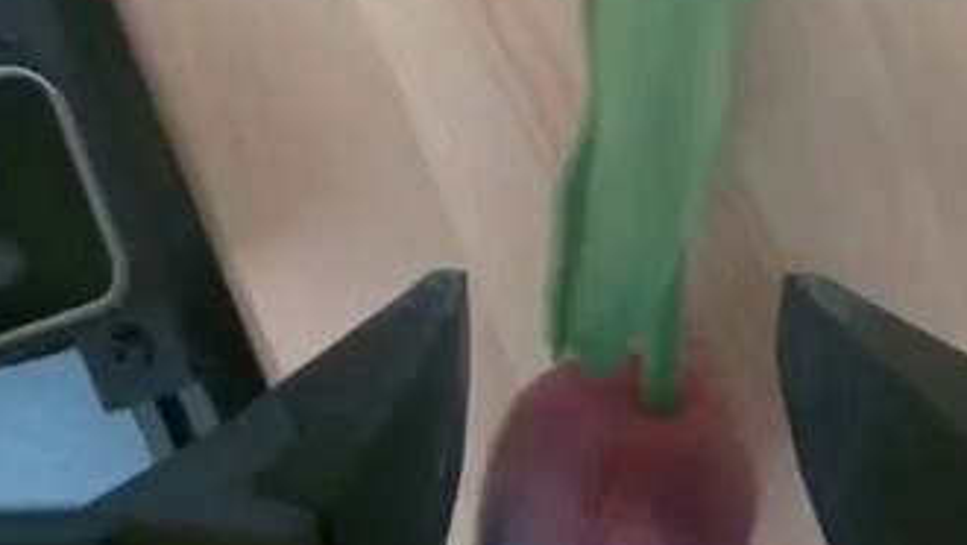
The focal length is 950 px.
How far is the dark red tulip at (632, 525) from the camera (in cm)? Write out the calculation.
Actual size ≈ 3.3 cm
Opposite edges: (481, 506), (748, 541)
Size in the image = √((748 − 481)² + (541 − 506)²) = 269 px
Depth = focal length × actual size ÷ size in the image = 950 × 3.3 ÷ 269 = 11.7 cm
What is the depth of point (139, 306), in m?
0.159
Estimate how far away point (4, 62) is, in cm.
15.3
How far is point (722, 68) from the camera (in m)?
0.122
